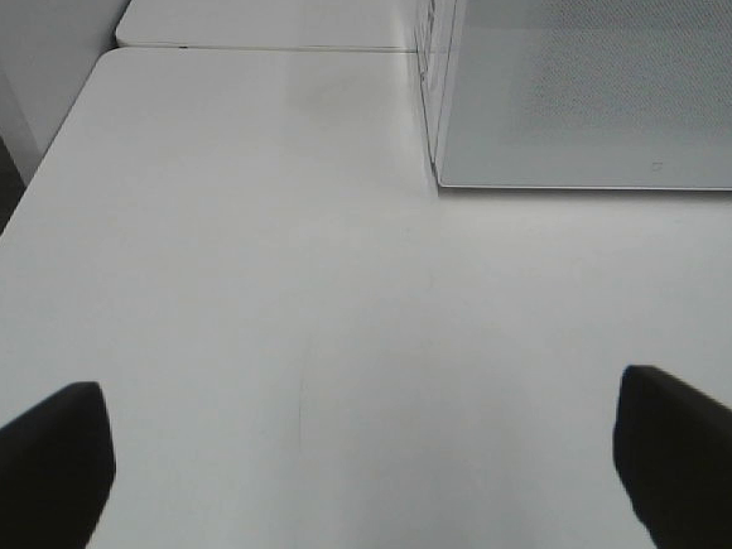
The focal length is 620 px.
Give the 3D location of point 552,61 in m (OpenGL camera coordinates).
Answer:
(0.132, 0.152, -0.442)

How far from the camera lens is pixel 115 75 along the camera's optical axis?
0.659 meters

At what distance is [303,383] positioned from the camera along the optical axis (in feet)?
1.378

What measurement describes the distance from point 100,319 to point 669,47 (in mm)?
446

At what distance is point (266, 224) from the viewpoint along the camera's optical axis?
0.518m

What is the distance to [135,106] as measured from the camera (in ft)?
2.042

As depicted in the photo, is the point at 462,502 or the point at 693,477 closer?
the point at 693,477

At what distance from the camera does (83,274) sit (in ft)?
1.568

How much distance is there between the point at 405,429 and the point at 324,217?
20.1 cm

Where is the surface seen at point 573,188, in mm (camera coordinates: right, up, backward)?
(183, 76, -550)

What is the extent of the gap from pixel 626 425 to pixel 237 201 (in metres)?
0.456

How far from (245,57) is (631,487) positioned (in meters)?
0.660

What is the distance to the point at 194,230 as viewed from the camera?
51.1 cm

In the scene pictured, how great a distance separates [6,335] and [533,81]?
416 millimetres

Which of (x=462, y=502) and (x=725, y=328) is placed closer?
(x=462, y=502)

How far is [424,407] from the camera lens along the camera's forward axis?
410 millimetres

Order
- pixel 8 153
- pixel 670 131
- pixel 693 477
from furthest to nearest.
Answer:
pixel 8 153, pixel 670 131, pixel 693 477

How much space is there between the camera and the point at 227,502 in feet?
1.203

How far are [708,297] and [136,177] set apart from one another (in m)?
0.479

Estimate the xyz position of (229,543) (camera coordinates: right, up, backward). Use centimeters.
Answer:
(-7.6, -14.8, -35.3)

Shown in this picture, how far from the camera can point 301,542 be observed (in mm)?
354

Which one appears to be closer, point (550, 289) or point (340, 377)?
point (340, 377)

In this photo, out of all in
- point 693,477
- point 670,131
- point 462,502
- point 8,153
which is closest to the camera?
point 693,477
